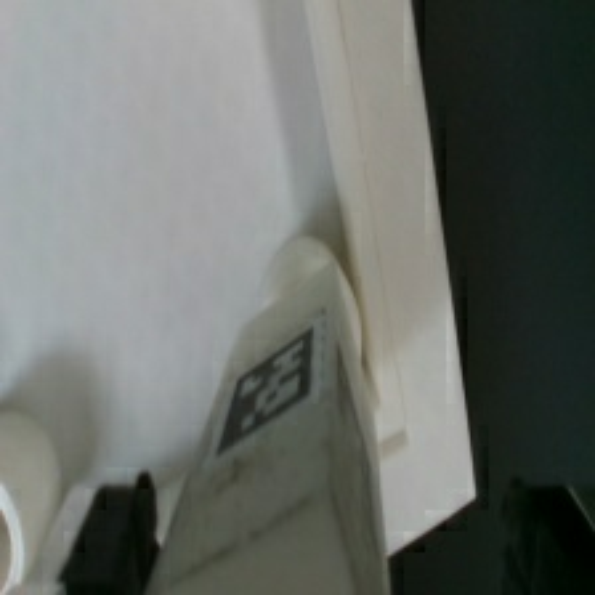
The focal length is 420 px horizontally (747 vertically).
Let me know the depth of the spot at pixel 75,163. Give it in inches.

5.7 in

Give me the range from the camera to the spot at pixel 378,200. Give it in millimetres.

130 mm

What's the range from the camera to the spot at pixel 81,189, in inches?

5.7 in

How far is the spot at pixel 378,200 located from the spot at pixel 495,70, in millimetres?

62 mm

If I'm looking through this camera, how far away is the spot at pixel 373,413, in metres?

0.138 m

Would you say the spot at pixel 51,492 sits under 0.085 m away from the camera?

no

